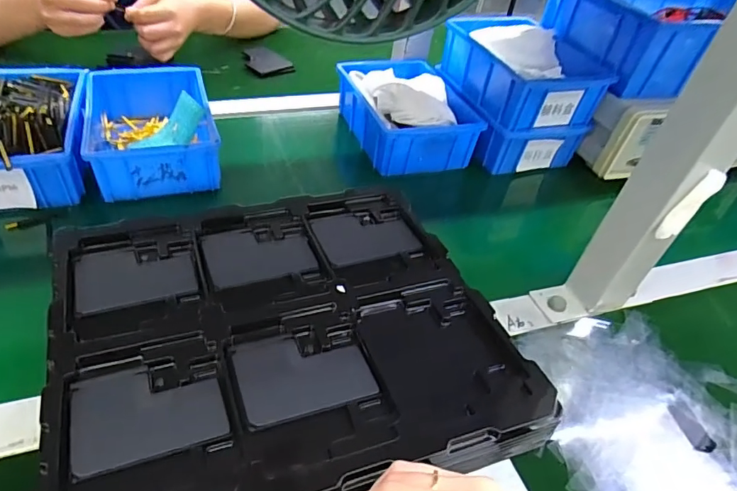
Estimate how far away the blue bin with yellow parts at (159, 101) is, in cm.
57.2
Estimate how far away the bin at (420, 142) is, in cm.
64.7
